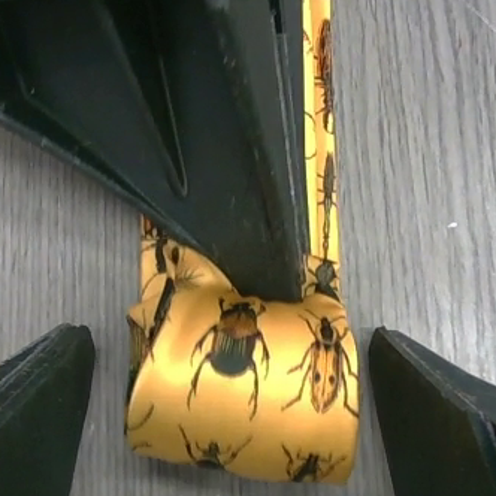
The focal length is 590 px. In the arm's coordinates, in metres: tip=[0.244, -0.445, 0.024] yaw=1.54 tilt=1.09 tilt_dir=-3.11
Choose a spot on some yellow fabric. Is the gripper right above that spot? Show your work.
Yellow fabric: at (245, 387)
Going straight down, the gripper lands at: (231, 342)
Error right in the picture ≈ 0.006 m
Error up in the picture ≈ -0.011 m
Picture right, in the arm's axes = (cos(yaw), sin(yaw)) = (cos(1.54), sin(1.54)) = (0.031, 1.000)
Picture up, in the arm's axes = (-sin(yaw), cos(yaw)) = (-1.000, 0.031)
Move = error right × picture right + error up × picture up = 0.006 × (0.031, 1.000) + (-0.011) × (-1.000, 0.031) = (0.011, 0.006) m
New position = tip + move = (0.244, -0.445) + (0.011, 0.006) = (0.255, -0.439) m
Distance to move = √(0.011² + 0.006²) = 0.013 m
Lined up (within 0.02 m)? 0.013 < 0.02, so yes
